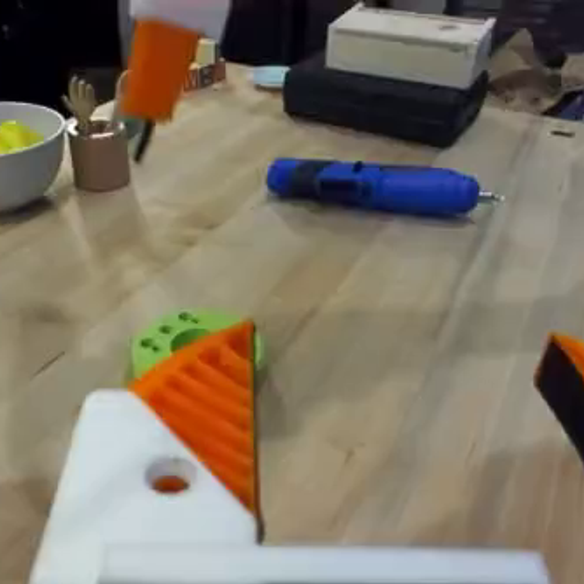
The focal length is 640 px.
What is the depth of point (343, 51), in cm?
81.8
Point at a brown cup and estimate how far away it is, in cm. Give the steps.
Pixel: (100, 149)
Edges: (97, 119), (97, 191)
Apparent size = 191 - 119 = 72 px
Actual size: about 7.1 cm
Distance from the camera = focal length * actual size / apparent size = 640 * 7.1 / 72 = 63.1 cm
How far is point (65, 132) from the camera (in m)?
0.642
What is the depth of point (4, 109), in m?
0.667
